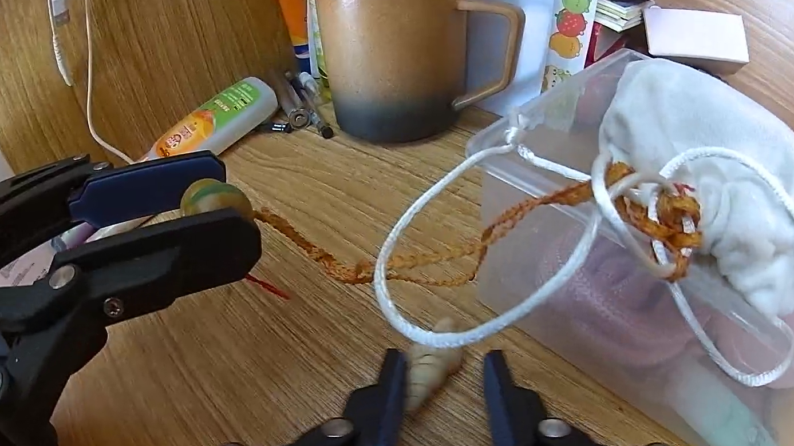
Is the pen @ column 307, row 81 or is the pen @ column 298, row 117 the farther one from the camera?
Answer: pen @ column 307, row 81
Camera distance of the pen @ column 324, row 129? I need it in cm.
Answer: 21.0
